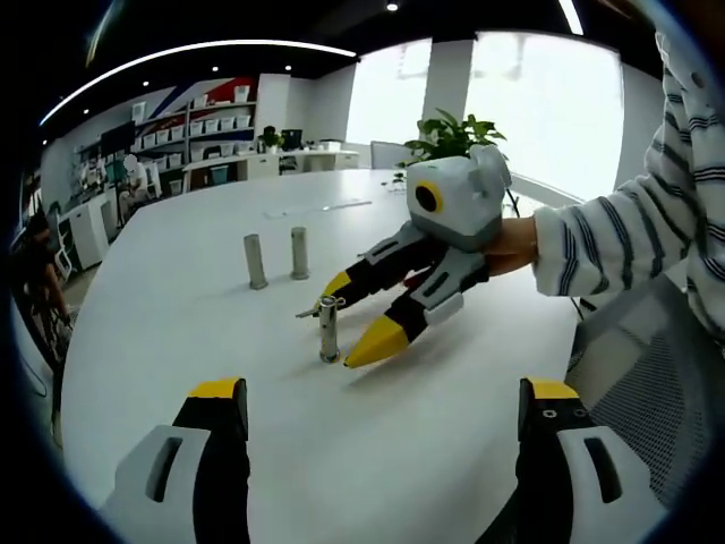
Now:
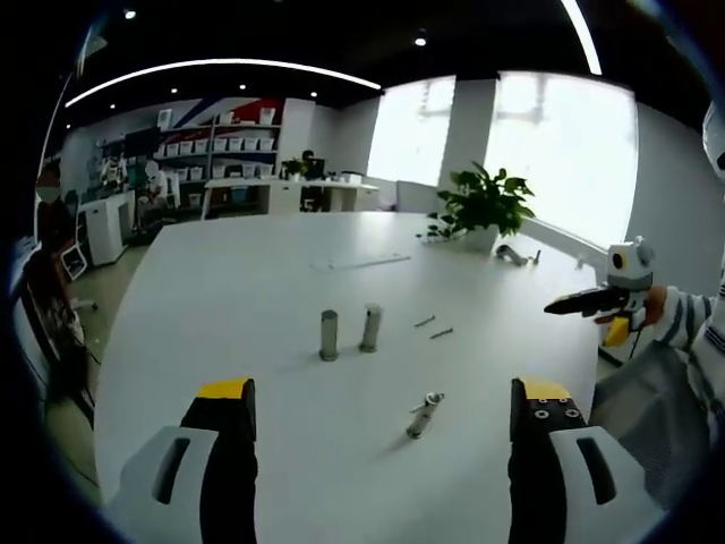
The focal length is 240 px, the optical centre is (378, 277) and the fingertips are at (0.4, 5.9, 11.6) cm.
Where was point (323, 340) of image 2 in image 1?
[249, 267]
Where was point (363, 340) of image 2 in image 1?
[293, 267]
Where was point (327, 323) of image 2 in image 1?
[250, 247]
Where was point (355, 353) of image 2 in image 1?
[285, 280]
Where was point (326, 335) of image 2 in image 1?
[250, 261]
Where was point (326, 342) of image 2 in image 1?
[252, 269]
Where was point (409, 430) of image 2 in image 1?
[322, 353]
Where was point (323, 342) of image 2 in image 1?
[250, 270]
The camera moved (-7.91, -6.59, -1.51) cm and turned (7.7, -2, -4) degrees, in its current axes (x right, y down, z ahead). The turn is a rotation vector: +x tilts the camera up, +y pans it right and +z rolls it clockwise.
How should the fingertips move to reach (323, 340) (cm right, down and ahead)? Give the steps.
Match in image 1: (249, 267)
Lens distortion: too large to triangulate
Depth ≈ 27.9 cm
Right of the camera ≈ -6.7 cm
Down from the camera ≈ 7.7 cm
From the fingertips = (right, down, depth) − fingertips = (-6.7, 7.7, 27.9) − (0.4, 5.9, 11.6) = (-7.1, 1.8, 16.3) cm
Between the fingers? no
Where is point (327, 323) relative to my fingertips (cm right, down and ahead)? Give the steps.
Match in image 1: (250, 247)
Lens distortion: too large to triangulate
Depth ≈ 26.8 cm
Right of the camera ≈ -5.8 cm
Down from the camera ≈ 5.3 cm
From the fingertips = (right, down, depth) − fingertips = (-5.8, 5.3, 26.8) − (0.4, 5.9, 11.6) = (-6.2, -0.6, 15.2) cm
Between the fingers? no
